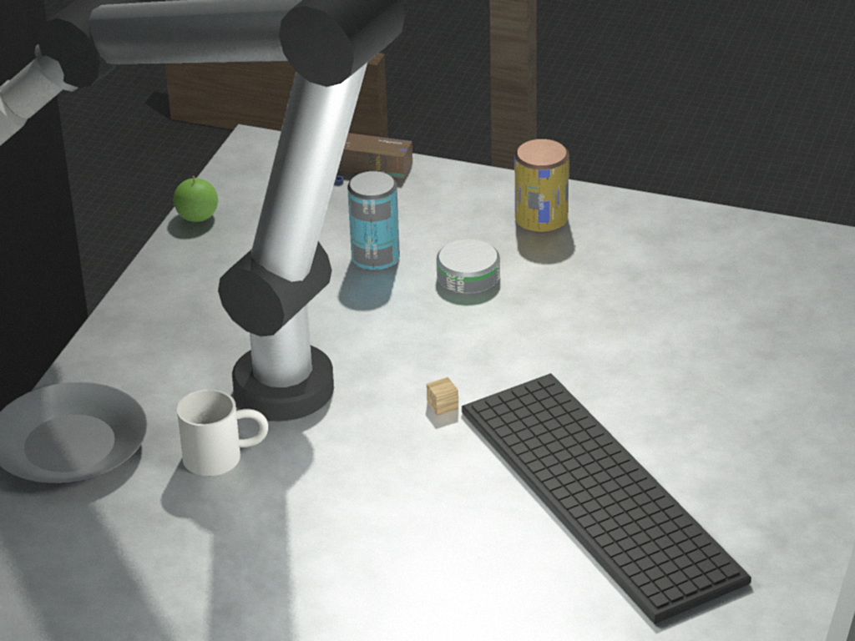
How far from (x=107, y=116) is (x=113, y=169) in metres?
0.228

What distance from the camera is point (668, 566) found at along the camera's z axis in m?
2.614

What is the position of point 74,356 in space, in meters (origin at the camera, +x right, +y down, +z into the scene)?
(-0.454, 0.047, 2.984)

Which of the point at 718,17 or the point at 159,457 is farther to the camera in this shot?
the point at 718,17

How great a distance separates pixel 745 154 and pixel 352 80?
8.667ft

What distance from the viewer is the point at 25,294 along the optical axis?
355.1cm

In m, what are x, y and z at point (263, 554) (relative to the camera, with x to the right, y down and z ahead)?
(-0.189, 0.270, 2.672)

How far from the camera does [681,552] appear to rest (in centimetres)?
263.2

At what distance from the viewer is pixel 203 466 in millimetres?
2779

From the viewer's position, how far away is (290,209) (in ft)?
8.798

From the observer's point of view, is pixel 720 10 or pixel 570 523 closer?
pixel 570 523

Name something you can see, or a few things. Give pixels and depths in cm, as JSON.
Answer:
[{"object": "cube", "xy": [442, 396], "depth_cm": 285.4}, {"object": "keyboard", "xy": [606, 498], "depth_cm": 270.9}]

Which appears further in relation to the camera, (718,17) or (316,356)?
(718,17)

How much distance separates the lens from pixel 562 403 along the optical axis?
2856 millimetres

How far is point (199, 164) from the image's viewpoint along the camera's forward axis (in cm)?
510.3

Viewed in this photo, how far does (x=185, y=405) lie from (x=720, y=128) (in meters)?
2.613

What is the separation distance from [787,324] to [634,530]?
0.471 m

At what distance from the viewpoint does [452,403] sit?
9.409 ft
